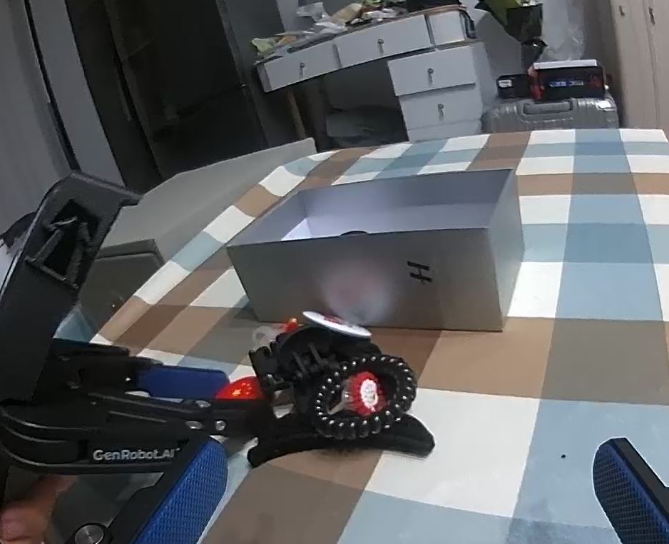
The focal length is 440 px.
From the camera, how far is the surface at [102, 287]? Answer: Approximately 26in
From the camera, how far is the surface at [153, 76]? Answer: Approximately 87in
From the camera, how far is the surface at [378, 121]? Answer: Approximately 79in
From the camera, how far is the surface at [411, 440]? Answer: Approximately 7in
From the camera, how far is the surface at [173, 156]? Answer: Approximately 97in
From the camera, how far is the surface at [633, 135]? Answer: Approximately 18in
